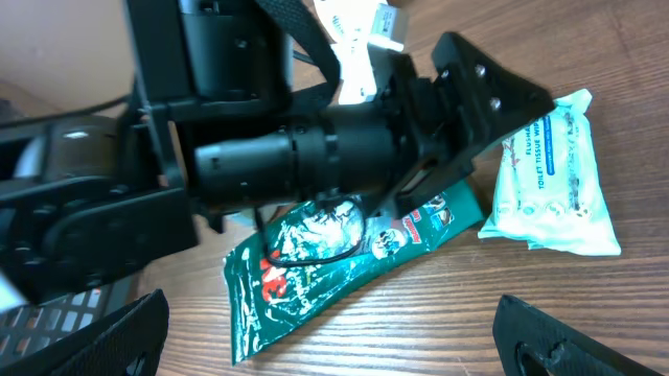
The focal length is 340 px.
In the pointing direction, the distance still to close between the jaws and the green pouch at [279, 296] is 19.9 cm.
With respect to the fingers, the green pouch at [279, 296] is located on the left.
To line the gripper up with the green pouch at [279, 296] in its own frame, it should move 5.4 cm left and 17.6 cm down.
